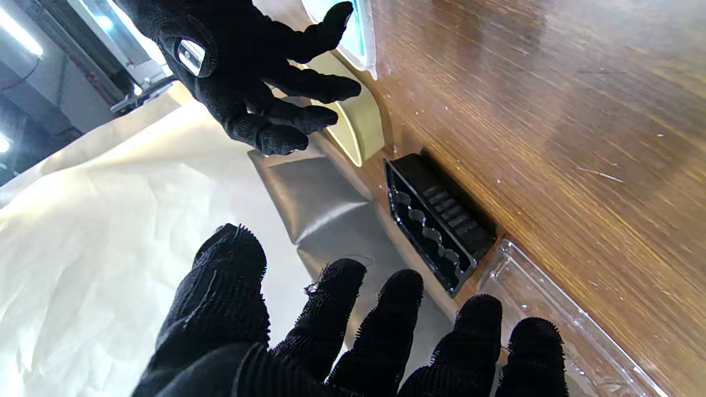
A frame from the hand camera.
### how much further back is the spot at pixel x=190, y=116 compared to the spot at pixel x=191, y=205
18.1 cm behind.

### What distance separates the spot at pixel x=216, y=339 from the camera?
Somewhere near 6.8 cm.

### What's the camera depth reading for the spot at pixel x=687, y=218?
The camera is 12.1 cm from the spot at pixel x=687, y=218.

